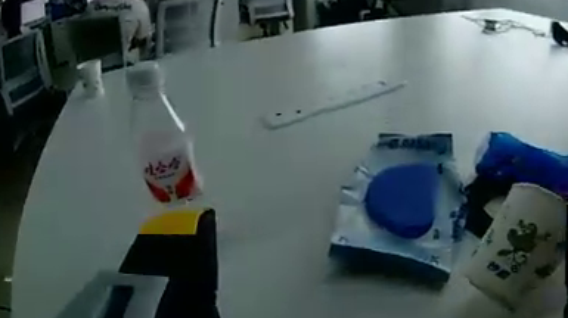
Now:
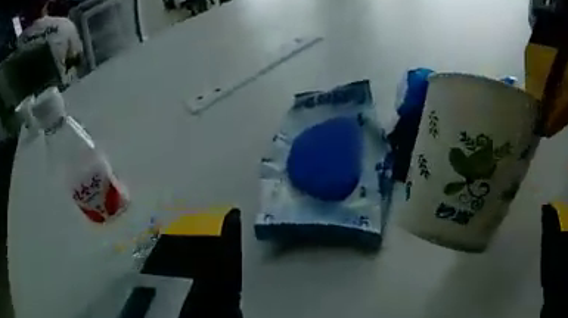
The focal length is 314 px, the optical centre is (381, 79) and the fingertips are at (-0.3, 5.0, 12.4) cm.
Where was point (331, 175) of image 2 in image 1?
[407, 214]
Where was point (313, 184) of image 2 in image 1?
[389, 219]
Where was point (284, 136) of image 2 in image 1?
[365, 169]
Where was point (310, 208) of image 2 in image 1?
[385, 239]
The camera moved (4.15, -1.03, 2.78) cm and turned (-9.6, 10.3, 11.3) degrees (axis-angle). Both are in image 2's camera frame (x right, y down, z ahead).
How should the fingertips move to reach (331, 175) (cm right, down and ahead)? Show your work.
Match in image 1: (407, 214)
Lens distortion: too large to triangulate
Estimated depth ≈ 28.3 cm
Right of the camera ≈ -4.8 cm
Down from the camera ≈ 9.1 cm
From the fingertips = (right, down, depth) - fingertips = (-4.8, 9.1, 28.3) - (-0.3, 5.0, 12.4) = (-4.5, 4.1, 15.9) cm
Would the fingertips close on that exact spot? no
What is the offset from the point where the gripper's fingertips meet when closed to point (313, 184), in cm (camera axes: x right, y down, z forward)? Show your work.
Match in image 1: (389, 219)
Lens distortion: too large to triangulate
Estimated depth ≈ 27.4 cm
Right of the camera ≈ -6.3 cm
Down from the camera ≈ 9.8 cm
From the fingertips = (right, down, depth) - fingertips = (-6.3, 9.8, 27.4) - (-0.3, 5.0, 12.4) = (-6.0, 4.8, 15.0) cm
Would the fingertips close on that exact spot? no
